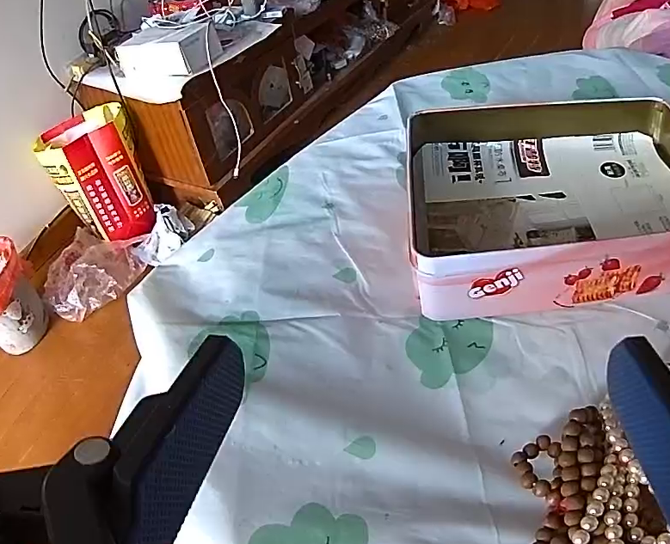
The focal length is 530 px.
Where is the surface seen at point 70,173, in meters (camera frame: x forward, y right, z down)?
(1.182, -0.665, -0.218)

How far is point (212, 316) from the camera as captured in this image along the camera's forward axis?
0.303 m

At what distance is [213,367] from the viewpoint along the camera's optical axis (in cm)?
10.5

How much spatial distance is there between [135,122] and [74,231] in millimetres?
386

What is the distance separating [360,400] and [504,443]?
7.2 cm

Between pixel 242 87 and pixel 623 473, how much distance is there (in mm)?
1257

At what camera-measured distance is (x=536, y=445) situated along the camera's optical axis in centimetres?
21.6

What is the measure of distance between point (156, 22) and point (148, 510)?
4.524 ft

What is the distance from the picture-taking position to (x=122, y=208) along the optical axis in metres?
1.290

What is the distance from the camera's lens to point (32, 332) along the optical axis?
3.742 ft

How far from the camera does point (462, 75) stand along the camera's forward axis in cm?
45.9

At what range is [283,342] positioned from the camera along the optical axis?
0.281 m

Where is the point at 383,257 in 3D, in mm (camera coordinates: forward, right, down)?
(326, 30, -9)

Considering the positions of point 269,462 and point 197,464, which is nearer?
point 197,464

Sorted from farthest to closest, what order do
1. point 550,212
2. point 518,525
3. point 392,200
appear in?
point 392,200, point 550,212, point 518,525

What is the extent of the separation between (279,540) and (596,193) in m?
0.293

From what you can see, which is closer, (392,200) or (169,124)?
(392,200)

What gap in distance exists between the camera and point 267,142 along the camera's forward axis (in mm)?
1403

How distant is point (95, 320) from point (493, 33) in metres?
1.837

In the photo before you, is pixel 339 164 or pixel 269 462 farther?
pixel 339 164

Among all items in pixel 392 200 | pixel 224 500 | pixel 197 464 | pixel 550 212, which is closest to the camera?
pixel 197 464

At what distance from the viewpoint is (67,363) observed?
3.666ft

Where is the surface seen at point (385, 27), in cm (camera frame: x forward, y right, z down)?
(176.7, 16.6, -88.3)
